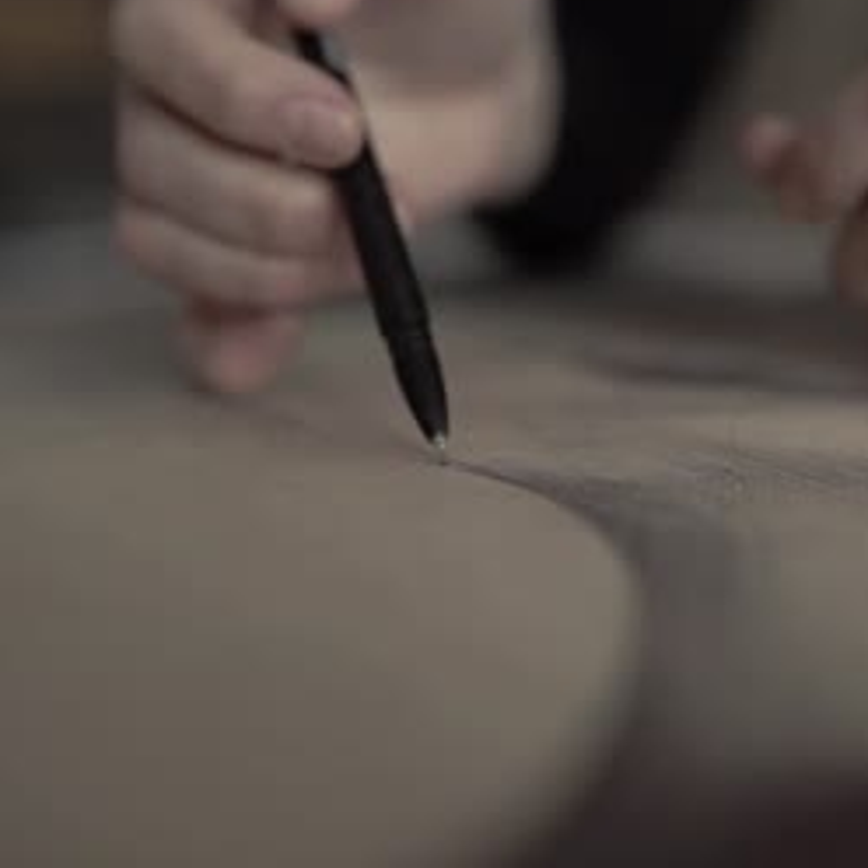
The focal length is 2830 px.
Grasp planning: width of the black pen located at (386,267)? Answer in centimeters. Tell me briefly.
The black pen located at (386,267) has a width of 1.0 centimeters.
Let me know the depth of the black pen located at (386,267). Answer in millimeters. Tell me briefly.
The black pen located at (386,267) is at a depth of 605 millimeters.
